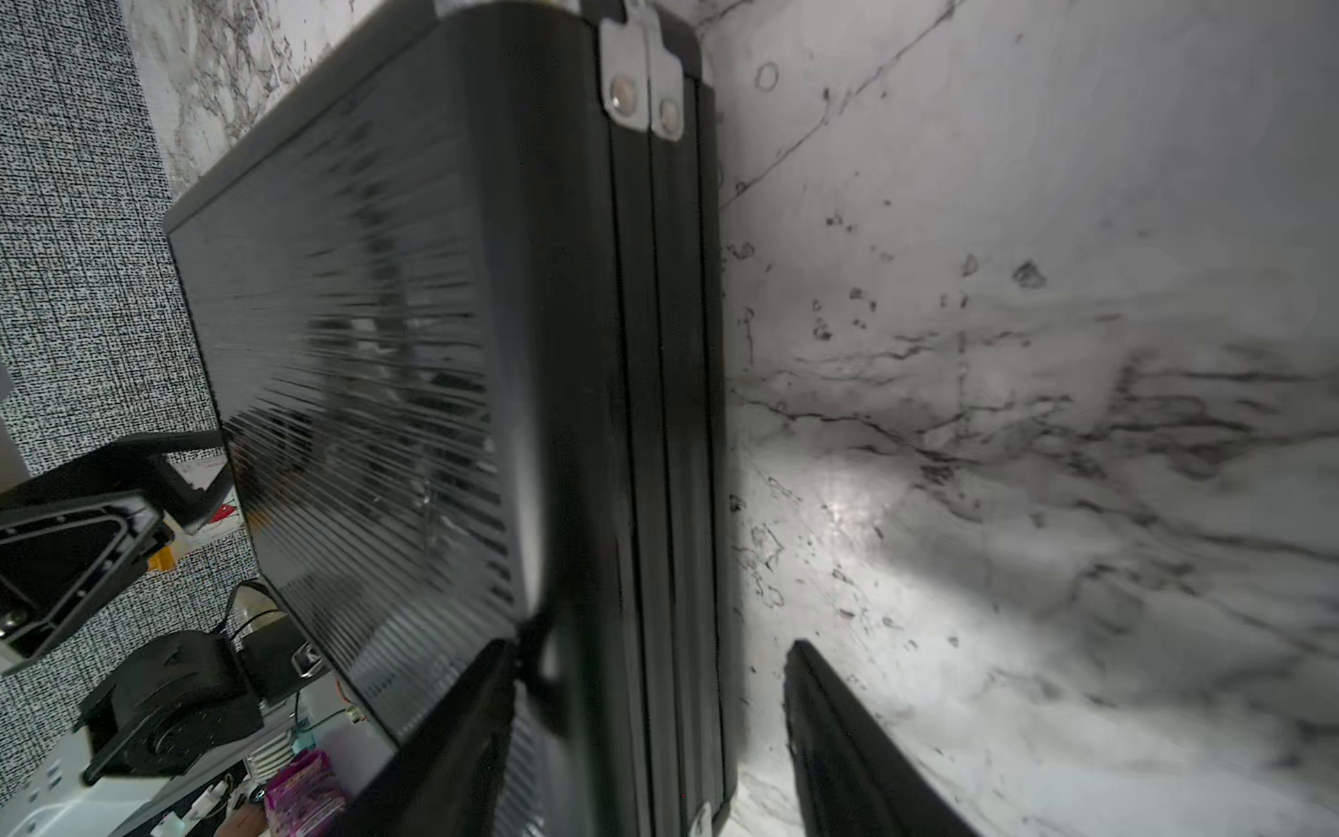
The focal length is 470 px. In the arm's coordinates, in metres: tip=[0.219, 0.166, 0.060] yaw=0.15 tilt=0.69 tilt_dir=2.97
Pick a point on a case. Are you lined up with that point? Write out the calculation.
Case: at (404, 362)
Going straight down, the gripper lands at: (769, 563)
Error right in the picture ~ -0.061 m
Error up in the picture ~ 0.056 m
Picture right, in the arm's axes = (cos(yaw), sin(yaw)) = (cos(0.15), sin(0.15)) = (0.989, 0.149)
Picture up, in the arm's axes = (-sin(yaw), cos(yaw)) = (-0.149, 0.989)
Move = error right * picture right + error up * picture up = -0.061 * (0.989, 0.149) + 0.056 * (-0.149, 0.989) = (-0.069, 0.046) m
Target = tip + move = (0.219, 0.166) + (-0.069, 0.046) = (0.150, 0.212) m
Length of the move = sqrt((-0.069)**2 + 0.046**2) = 0.083 m
Lined up (within 0.02 m)? 0.083 >= 0.02, so no
